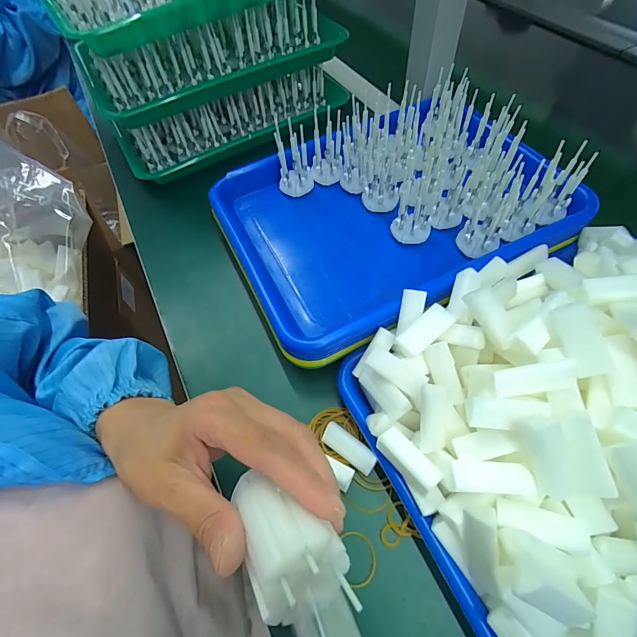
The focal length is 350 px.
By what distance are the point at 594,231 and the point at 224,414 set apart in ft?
1.224

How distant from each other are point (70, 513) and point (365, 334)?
0.217 m

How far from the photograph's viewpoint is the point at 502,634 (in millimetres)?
197

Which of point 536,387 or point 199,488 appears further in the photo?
point 536,387

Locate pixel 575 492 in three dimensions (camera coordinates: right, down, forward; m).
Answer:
(0.150, 0.101, 0.205)

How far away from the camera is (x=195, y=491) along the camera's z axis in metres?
0.173

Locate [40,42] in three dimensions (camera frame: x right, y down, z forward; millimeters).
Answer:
(-650, -647, 824)

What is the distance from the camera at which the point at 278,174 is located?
1.346 feet

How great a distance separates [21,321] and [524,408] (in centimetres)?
35.7

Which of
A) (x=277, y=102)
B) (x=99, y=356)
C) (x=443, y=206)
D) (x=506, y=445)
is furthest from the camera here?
(x=277, y=102)

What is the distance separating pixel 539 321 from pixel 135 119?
48.0cm

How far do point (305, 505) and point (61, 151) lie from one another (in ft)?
3.087

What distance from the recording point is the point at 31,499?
6.80 inches

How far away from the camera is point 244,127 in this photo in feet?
1.706

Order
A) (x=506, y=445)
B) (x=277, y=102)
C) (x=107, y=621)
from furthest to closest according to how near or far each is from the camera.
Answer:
(x=277, y=102), (x=506, y=445), (x=107, y=621)

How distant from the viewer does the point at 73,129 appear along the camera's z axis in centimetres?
82.9

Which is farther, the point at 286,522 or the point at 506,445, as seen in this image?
the point at 506,445

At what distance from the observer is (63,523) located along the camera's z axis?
0.175 metres

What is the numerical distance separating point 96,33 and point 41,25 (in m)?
0.727

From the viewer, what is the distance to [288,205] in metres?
0.411

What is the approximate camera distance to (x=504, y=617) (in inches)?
7.61

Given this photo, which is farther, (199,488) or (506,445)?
(506,445)

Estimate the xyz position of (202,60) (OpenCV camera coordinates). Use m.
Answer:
(-0.151, -0.336, 0.458)
